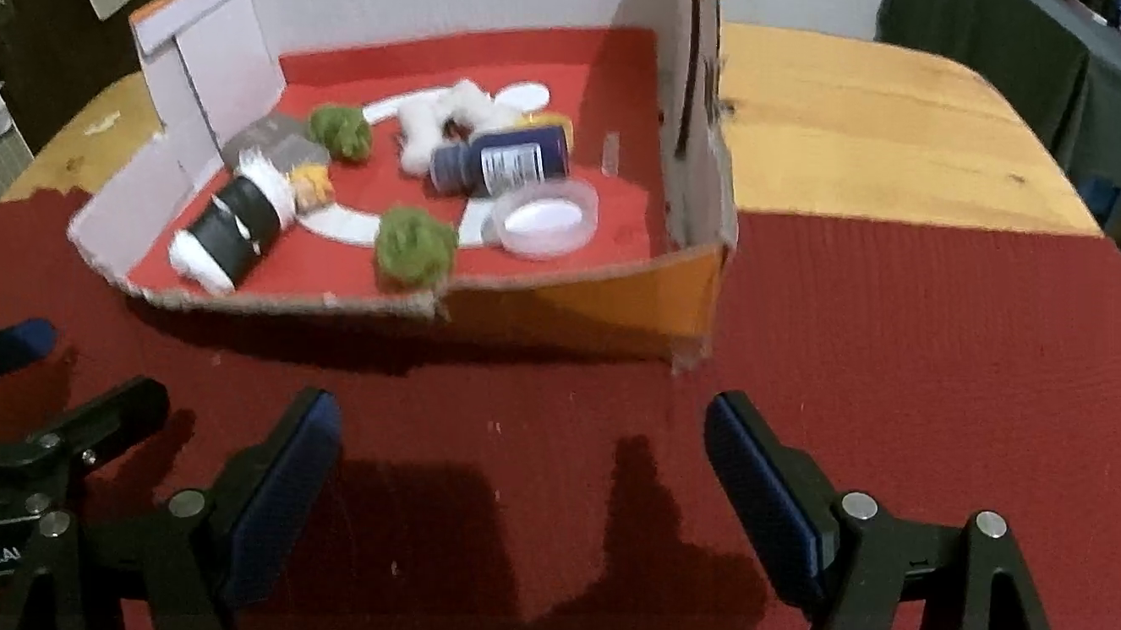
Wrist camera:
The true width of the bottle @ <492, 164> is 2.7cm.
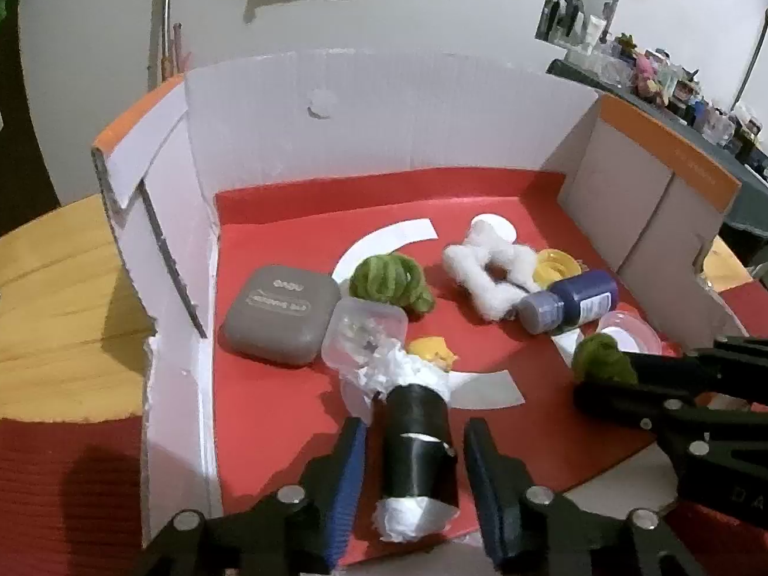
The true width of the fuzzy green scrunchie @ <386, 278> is 3.6cm.
